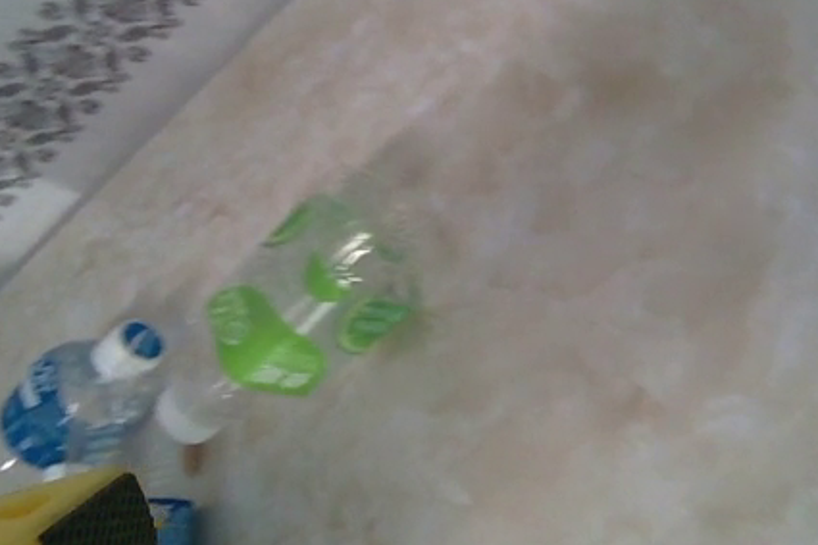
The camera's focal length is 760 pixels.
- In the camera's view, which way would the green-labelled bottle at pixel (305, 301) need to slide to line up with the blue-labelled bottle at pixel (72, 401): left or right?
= left
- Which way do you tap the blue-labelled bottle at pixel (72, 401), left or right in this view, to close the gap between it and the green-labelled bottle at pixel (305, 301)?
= right
